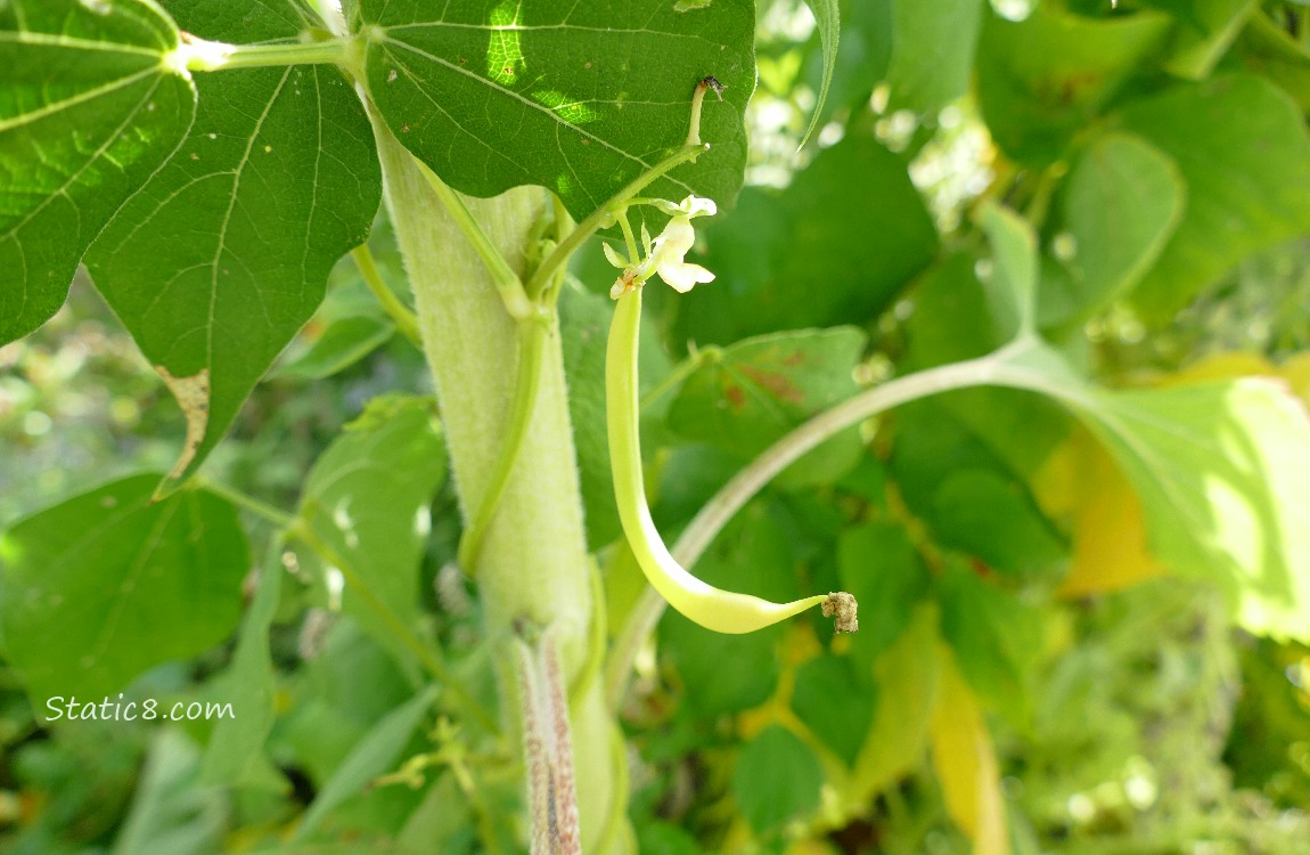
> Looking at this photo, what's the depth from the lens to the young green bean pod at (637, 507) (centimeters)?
23.5 centimeters
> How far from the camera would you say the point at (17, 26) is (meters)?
0.211 meters
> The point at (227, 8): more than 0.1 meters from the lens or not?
Yep
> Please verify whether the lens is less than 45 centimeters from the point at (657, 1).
Yep
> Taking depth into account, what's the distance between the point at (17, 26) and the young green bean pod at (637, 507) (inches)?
5.7 inches
